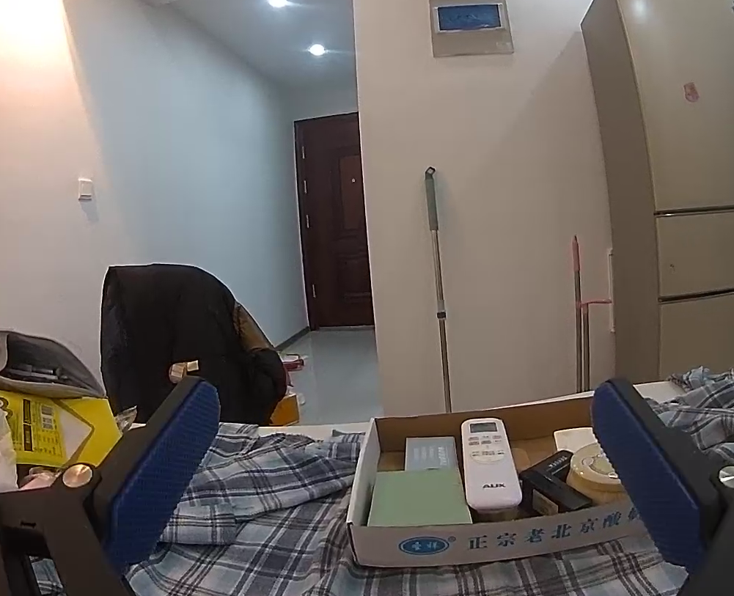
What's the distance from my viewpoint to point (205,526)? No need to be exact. 31 centimetres
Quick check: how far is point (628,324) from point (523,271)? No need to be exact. 45 centimetres
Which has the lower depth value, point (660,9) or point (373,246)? point (660,9)
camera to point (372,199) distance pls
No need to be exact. 173 centimetres
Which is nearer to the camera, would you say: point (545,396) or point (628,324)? point (628,324)
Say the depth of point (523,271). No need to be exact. 164 centimetres
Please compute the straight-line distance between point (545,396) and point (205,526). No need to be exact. 161 centimetres
